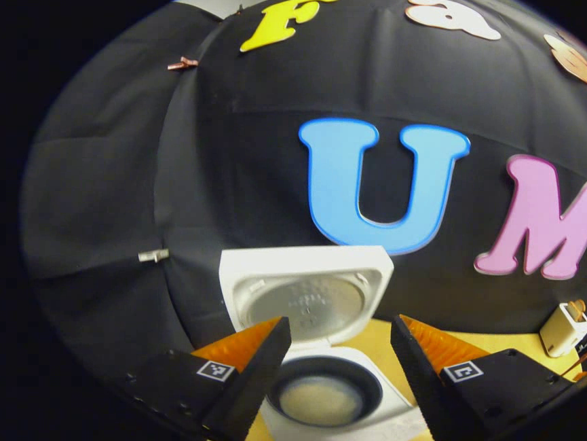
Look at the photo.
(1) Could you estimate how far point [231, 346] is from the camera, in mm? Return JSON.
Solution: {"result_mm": 100}
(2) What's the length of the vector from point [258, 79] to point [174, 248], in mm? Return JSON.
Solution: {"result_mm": 589}
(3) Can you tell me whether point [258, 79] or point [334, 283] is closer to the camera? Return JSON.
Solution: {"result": "point [334, 283]"}
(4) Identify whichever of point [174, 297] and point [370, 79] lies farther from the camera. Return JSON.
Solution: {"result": "point [174, 297]"}
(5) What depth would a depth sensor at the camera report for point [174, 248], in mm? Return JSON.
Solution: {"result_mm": 619}
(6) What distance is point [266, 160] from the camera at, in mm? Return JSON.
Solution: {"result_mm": 501}
